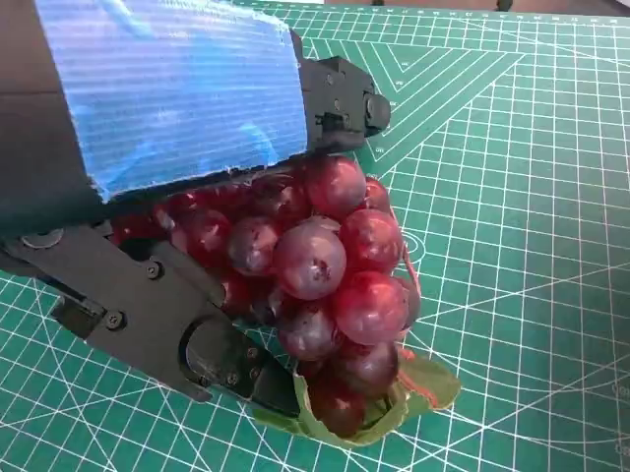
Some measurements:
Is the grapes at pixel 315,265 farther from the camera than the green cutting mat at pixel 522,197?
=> no
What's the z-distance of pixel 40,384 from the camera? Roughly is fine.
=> around 14 cm
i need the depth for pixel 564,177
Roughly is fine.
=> around 16 cm
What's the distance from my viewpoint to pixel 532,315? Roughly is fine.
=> around 13 cm
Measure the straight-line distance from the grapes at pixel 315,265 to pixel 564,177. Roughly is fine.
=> around 13 cm
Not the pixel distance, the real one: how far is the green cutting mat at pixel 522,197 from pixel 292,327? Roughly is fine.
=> around 12 cm
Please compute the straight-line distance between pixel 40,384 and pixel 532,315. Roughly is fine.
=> around 18 cm
